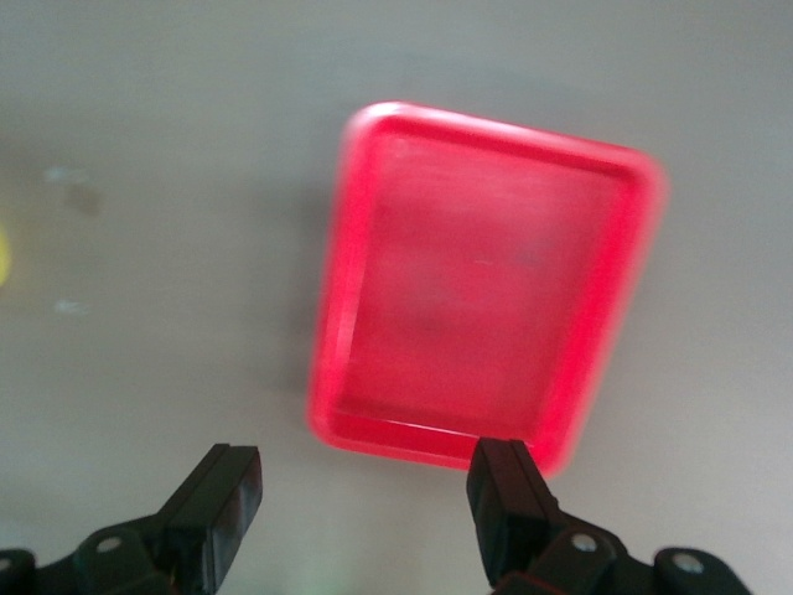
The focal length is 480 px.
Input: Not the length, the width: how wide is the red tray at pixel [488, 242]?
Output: roughly 26.9 centimetres
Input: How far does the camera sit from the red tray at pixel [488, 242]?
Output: roughly 44.4 centimetres
